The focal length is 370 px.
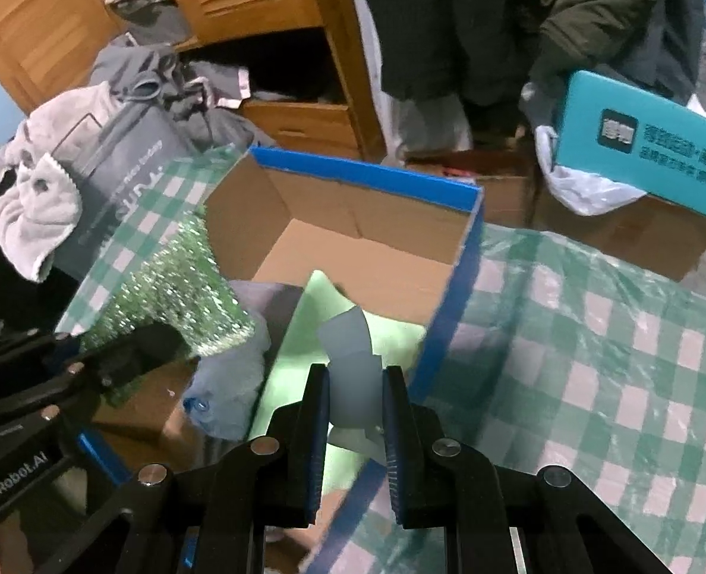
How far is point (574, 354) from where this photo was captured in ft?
0.87

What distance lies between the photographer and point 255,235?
1.231 feet

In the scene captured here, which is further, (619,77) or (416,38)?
(416,38)

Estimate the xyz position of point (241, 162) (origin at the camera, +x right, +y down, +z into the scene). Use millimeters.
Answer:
(-107, -119, 326)

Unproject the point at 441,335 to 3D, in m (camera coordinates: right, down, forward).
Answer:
(0.059, 0.033, 0.240)

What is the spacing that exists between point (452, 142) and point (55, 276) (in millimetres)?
889

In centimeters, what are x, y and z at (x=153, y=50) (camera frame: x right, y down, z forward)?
(-47.8, -56.2, 64.5)

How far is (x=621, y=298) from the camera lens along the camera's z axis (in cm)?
26.8

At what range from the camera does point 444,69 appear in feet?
1.53

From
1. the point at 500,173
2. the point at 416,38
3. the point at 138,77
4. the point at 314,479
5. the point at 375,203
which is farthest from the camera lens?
the point at 500,173

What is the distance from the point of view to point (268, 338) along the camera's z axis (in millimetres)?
264

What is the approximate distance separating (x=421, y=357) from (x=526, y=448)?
0.13 m

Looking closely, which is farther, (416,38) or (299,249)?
(416,38)

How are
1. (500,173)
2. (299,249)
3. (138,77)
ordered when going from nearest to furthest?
(299,249) → (138,77) → (500,173)

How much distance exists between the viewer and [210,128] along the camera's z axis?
0.84 meters

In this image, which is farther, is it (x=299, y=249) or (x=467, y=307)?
(x=299, y=249)

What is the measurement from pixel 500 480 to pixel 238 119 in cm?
103.3

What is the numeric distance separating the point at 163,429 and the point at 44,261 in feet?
1.09

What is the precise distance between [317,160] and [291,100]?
2.574 feet

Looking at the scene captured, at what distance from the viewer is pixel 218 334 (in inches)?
5.70

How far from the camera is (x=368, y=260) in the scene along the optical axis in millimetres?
362

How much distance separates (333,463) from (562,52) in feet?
1.59

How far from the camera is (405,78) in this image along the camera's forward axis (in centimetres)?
48.3
